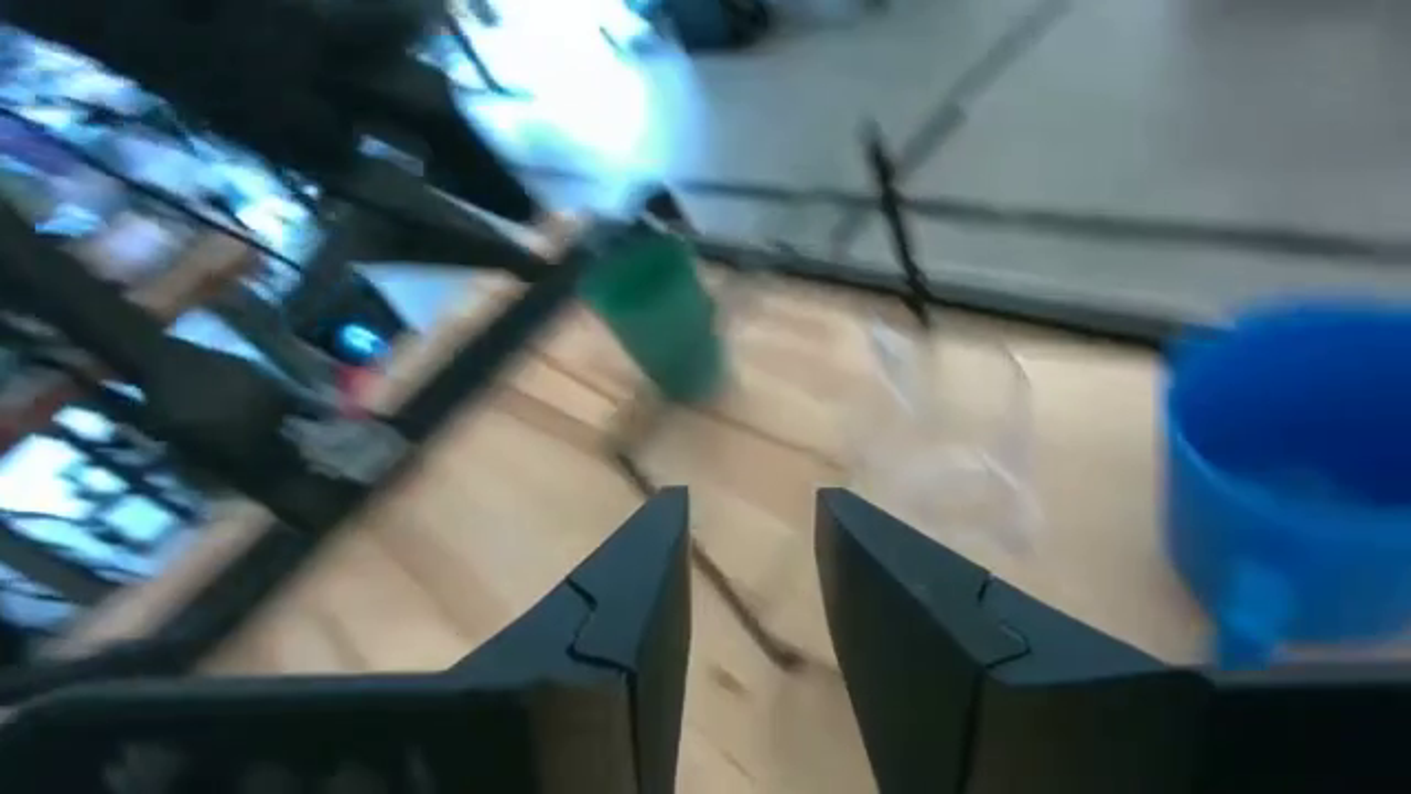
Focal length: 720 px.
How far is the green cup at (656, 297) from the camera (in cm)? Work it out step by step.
Actual size ≈ 12.4 cm
Edge pixels: (611, 241), (722, 379)
Size in the image = √((722 − 611)² + (379 − 241)²) = 177 px
Distance from the camera = focal length × actual size / size in the image = 720 × 12.4 / 177 = 50.4 cm
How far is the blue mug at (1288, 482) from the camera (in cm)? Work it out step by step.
Actual size ≈ 11.0 cm
Edge pixels: (1288, 305), (1288, 640)
Size in the image = 640 − 305 = 335 px
Distance from the camera = focal length × actual size / size in the image = 720 × 11.0 / 335 = 23.6 cm
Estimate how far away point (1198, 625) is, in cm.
26.3
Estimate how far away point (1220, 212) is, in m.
1.609
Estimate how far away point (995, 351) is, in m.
0.393
